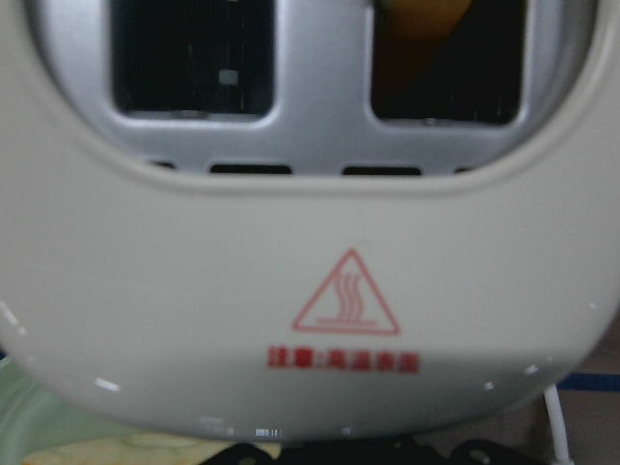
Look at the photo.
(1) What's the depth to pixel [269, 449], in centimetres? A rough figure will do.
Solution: Its depth is about 13 cm.
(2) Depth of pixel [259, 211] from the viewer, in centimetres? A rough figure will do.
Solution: Looks like 8 cm.
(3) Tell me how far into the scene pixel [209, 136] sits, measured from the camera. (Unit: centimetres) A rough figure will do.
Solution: Its depth is about 8 cm.
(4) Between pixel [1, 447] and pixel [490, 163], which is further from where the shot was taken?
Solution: It's pixel [1, 447].
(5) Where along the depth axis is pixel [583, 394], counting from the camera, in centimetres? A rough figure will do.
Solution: It's about 26 cm away.
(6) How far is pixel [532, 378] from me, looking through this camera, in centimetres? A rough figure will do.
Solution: Close to 8 cm.
